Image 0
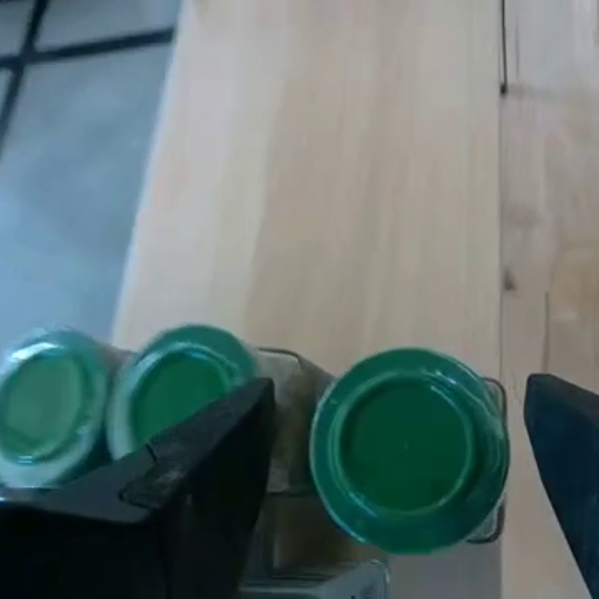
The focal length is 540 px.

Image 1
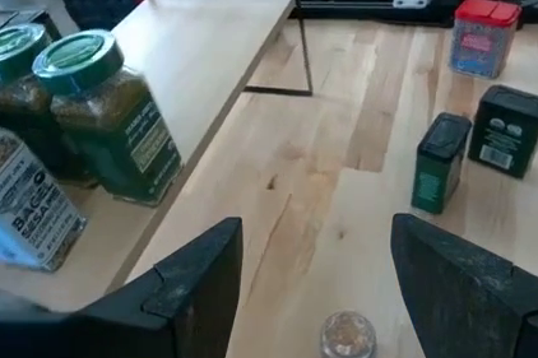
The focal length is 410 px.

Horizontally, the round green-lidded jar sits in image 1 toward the left.
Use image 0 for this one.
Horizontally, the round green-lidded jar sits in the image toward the right.
